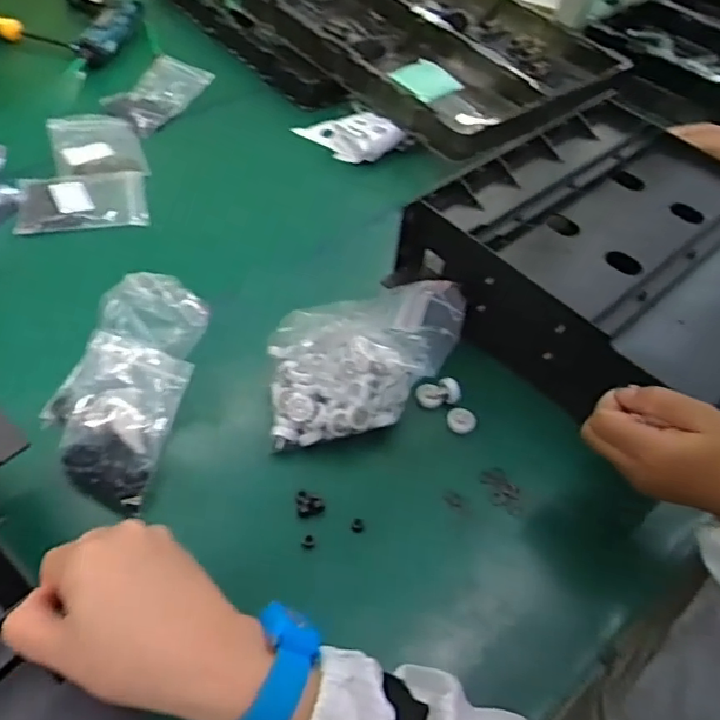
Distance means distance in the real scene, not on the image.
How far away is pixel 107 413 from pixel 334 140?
49.6 cm

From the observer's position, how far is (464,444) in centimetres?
56.8

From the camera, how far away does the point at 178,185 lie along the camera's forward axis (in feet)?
2.70

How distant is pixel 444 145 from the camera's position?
0.82 meters

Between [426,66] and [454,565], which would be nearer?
[454,565]

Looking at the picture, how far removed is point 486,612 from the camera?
47.3 centimetres

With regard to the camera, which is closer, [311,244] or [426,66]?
[311,244]

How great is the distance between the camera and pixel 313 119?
0.90 m

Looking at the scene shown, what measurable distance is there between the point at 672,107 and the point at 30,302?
0.88m

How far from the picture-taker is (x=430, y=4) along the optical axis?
103.1cm

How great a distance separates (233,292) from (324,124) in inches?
11.96

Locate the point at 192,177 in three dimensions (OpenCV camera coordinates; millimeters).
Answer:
(-210, -229, 833)

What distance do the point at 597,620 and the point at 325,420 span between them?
0.25 m

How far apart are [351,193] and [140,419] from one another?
1.356 ft

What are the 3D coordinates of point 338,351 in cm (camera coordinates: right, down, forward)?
(-1.9, -0.8, 58.7)

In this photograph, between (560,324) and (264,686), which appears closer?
(264,686)

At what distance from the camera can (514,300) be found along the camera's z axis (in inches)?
22.71

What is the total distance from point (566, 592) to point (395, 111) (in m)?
0.61

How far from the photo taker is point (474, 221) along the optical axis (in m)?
0.60

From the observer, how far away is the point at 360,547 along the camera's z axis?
0.51m

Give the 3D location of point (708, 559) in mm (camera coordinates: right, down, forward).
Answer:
(235, 134, 447)

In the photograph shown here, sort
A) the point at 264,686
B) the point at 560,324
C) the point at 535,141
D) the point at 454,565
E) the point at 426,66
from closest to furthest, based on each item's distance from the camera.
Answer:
the point at 264,686 < the point at 454,565 < the point at 560,324 < the point at 535,141 < the point at 426,66

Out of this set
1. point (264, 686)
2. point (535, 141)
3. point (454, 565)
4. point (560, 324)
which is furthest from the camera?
point (535, 141)
